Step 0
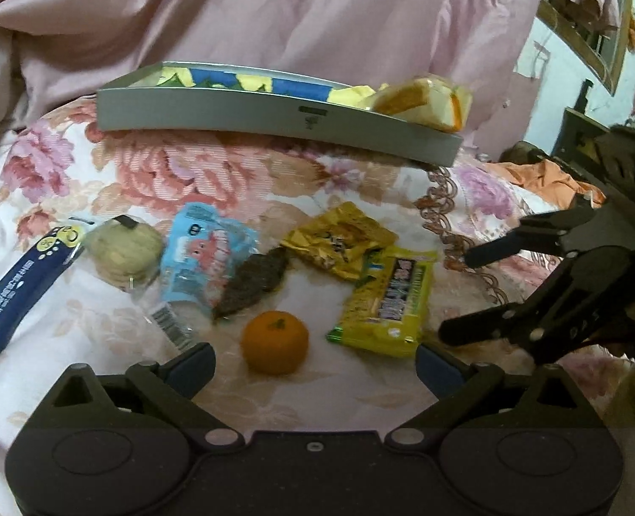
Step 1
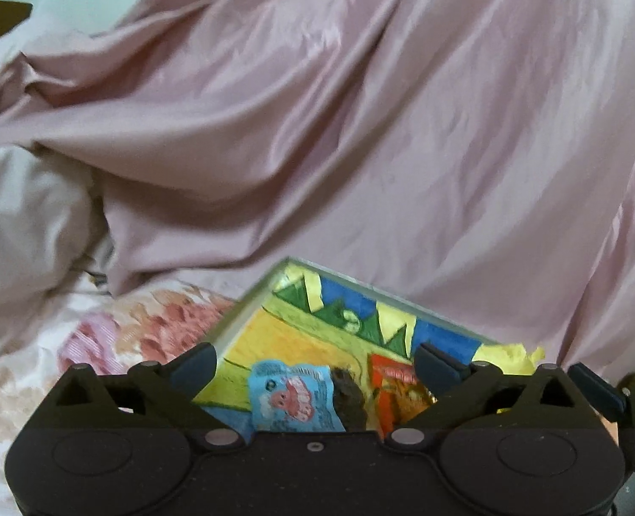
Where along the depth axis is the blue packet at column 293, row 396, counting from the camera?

Roughly 20.7 cm.

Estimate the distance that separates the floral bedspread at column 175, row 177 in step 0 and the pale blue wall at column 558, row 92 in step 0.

Around 117.8 cm, point to point.

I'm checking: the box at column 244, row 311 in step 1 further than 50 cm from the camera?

Nope.

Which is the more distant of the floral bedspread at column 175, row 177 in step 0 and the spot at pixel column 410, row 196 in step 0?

It would be the spot at pixel column 410, row 196 in step 0.

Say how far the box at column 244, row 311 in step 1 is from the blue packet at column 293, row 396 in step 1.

Estimated: 9.5 cm.

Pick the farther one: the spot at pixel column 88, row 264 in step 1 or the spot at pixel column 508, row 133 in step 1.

The spot at pixel column 508, row 133 in step 1 is more distant.

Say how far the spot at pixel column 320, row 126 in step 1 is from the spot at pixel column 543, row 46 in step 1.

About 38.5 cm.

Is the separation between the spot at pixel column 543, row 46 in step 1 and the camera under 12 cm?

Nope.

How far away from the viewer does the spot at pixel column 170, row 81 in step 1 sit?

Roughly 32.6 cm from the viewpoint.

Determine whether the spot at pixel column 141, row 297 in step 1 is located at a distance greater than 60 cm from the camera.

Nope.

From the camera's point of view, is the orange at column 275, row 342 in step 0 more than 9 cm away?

Yep.

